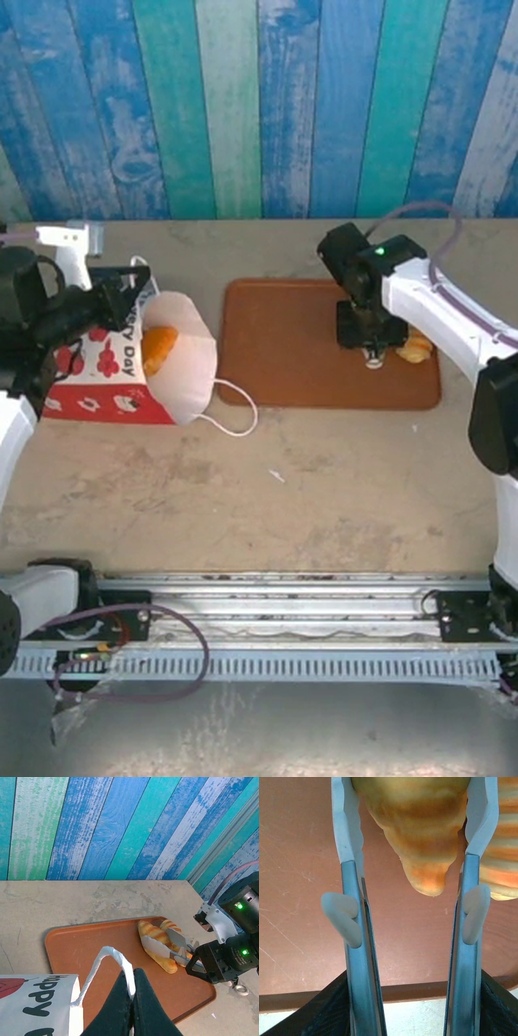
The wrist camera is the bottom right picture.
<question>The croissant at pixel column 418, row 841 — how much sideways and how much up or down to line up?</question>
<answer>Right 0.3 centimeters / up 4.5 centimeters</answer>
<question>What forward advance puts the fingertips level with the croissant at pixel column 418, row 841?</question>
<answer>7.4 centimeters</answer>
